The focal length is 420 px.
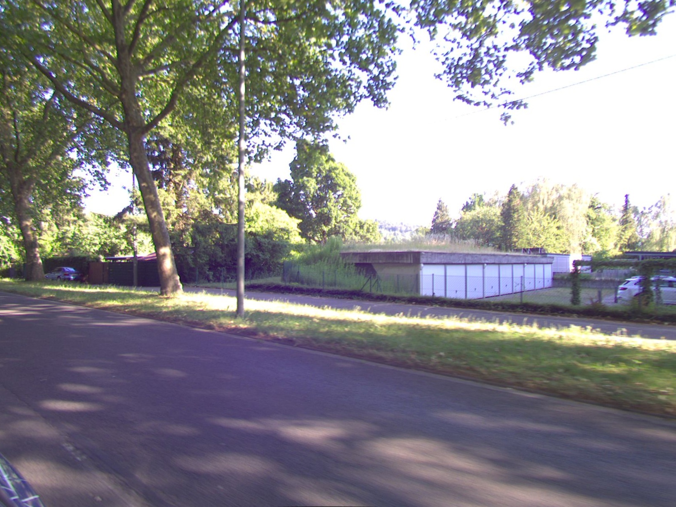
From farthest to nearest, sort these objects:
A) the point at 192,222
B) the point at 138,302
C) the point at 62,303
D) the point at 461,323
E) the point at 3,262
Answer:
the point at 3,262 → the point at 192,222 → the point at 62,303 → the point at 138,302 → the point at 461,323

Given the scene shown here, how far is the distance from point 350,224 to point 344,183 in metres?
4.44

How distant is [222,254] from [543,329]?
21599 mm

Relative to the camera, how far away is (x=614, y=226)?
80.6 metres

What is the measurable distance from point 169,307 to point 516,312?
10249mm

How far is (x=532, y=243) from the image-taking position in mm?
64792

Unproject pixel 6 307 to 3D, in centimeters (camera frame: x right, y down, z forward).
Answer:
(-1075, 170, 1346)

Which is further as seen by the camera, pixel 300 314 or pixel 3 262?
pixel 3 262

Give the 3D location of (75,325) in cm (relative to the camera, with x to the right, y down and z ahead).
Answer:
(-589, 158, 936)

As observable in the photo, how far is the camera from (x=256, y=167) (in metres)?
29.2

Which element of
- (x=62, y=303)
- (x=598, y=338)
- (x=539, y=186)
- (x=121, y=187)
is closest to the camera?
(x=598, y=338)

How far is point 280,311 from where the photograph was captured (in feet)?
37.9

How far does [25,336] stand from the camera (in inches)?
326

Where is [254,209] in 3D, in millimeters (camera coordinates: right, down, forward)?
(-6156, -3169, 31156)

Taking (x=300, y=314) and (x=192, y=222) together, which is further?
(x=192, y=222)

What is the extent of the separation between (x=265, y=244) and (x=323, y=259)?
5.77m

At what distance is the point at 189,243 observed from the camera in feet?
82.5

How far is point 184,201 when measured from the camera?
26.5 metres

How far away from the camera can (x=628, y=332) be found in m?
9.44

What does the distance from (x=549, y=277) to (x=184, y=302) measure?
35.0m

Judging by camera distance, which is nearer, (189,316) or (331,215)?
(189,316)

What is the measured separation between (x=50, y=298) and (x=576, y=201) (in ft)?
244

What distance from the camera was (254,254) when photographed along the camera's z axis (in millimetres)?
29315
